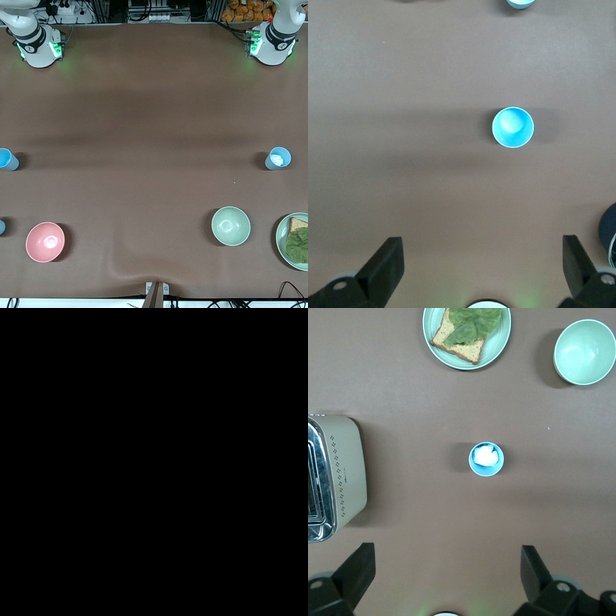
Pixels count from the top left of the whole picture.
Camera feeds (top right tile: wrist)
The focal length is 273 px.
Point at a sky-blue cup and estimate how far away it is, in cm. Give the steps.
Position in the image: (512, 126)
Opposite edges: (492, 127), (534, 127)
Apparent size = 534 − 492 = 42 px
Physical size ≈ 8.4 cm
Distance = focal length × physical size ÷ apparent size = 273 × 8.4 ÷ 42 = 54.6 cm
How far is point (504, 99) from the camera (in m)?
0.571
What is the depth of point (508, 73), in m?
0.557
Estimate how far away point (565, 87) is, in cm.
56.1
